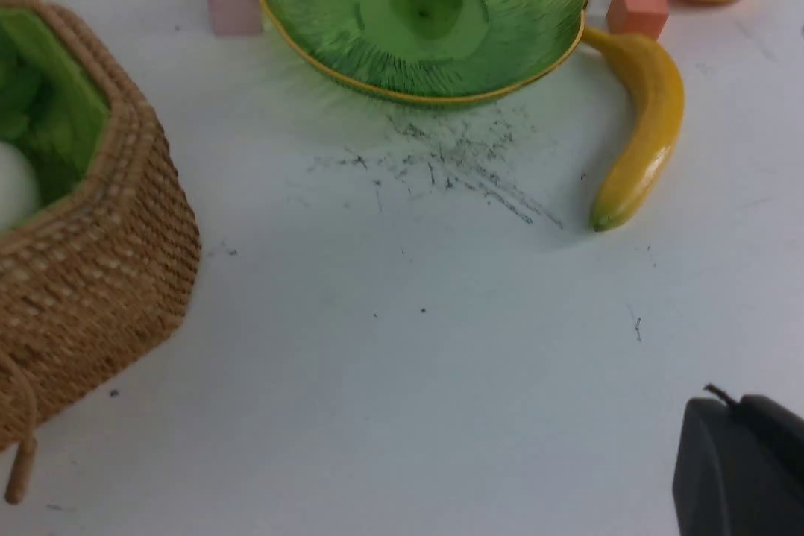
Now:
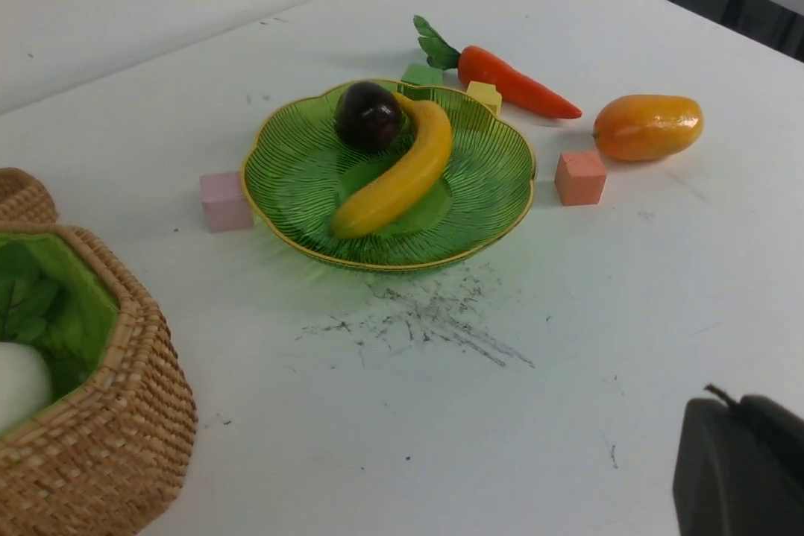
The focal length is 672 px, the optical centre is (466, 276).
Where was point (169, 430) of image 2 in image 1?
[169, 254]
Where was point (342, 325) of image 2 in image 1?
[359, 160]
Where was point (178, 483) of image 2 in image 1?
[180, 312]
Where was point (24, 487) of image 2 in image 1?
[11, 303]
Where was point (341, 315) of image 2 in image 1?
[358, 149]
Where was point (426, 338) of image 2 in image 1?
[449, 185]
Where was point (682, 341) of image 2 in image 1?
[724, 214]
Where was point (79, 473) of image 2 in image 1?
[71, 292]
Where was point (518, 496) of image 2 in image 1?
[534, 357]
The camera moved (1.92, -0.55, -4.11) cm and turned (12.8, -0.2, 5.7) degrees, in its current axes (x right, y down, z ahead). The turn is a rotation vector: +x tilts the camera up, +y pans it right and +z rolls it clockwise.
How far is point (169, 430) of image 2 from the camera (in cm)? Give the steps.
In image 1: (169, 254)
Lens distortion: small
Without the rotation = (169, 254) rotated by (-12.8, 0.2, -5.7) degrees = (172, 436)
Disparity in y = 436 - 430 = 6 px, too small to triangulate
Depth ≈ 38.1 cm
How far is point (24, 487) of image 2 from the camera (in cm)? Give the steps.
In image 1: (11, 303)
Lens distortion: small
Without the rotation = (11, 303) rotated by (-12.8, 0.2, -5.7) degrees = (8, 505)
Disparity in y = 505 - 487 = 18 px
Pixels from centre = 505 - 276 = 229 px
Depth = (focal length · move down - pixels from centre · move ahead) / disparity = (672 · (-0.55) - 229 · (-4.11)) / 18 = (-369.6 - (-941.19)) / 18 = 571.59 / 18 = 31.8 cm
